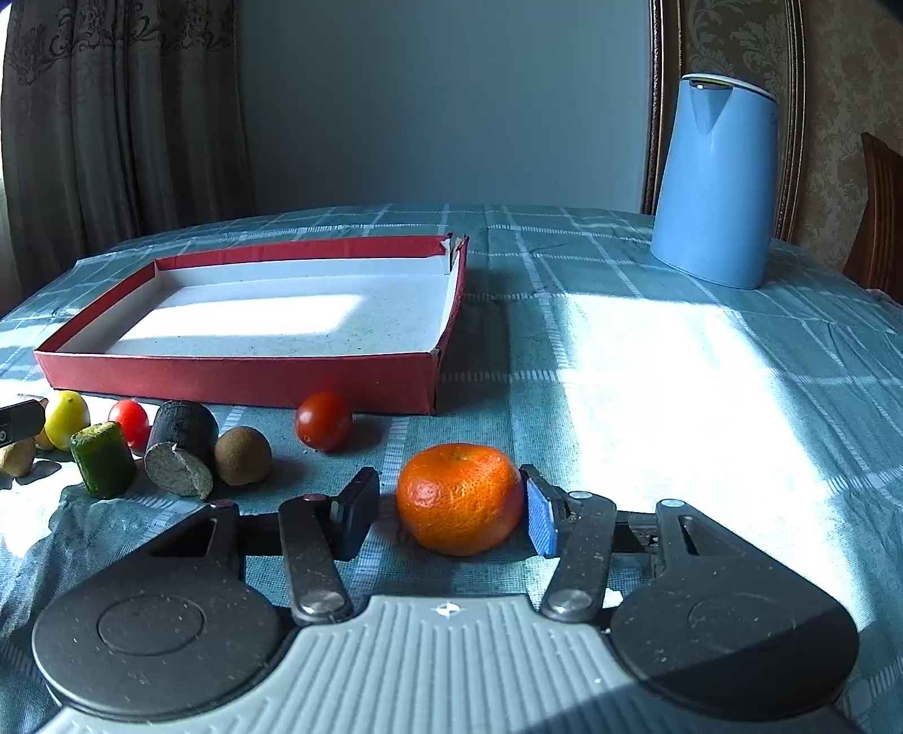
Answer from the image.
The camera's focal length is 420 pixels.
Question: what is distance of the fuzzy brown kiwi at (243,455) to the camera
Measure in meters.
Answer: 0.159 meters

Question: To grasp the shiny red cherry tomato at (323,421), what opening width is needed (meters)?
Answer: 0.026 meters

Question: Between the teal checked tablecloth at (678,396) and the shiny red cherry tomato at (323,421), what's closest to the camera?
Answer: the shiny red cherry tomato

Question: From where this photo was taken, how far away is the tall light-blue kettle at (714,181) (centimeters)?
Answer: 33.8 centimeters

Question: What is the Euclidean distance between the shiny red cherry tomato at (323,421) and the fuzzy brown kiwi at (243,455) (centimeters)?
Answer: 3.9 centimeters

